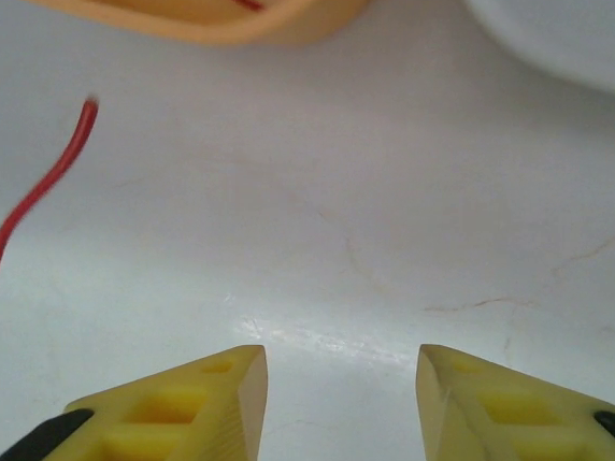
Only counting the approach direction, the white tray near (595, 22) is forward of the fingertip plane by 4 inches.
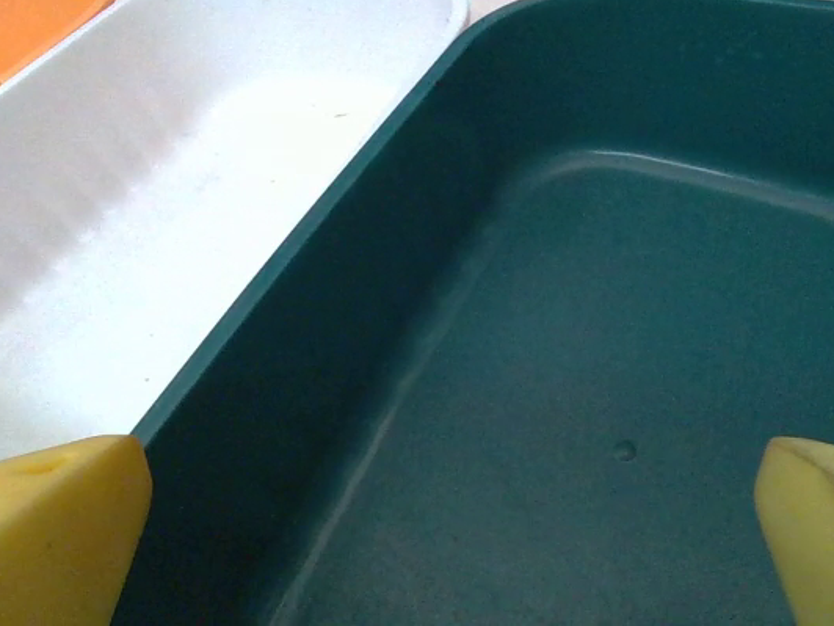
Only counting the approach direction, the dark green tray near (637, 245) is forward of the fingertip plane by 5 inches.
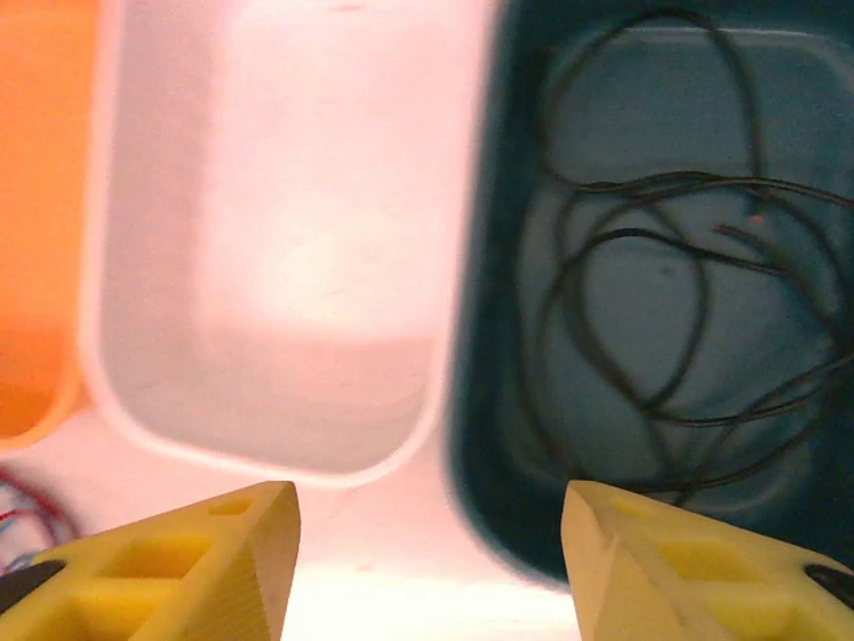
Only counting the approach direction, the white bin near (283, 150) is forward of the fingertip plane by 8 inches.
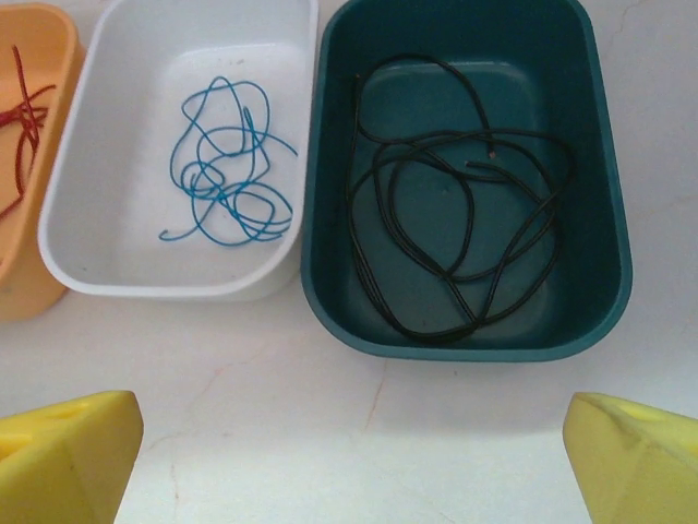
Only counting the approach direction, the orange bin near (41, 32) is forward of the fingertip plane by 12 inches.
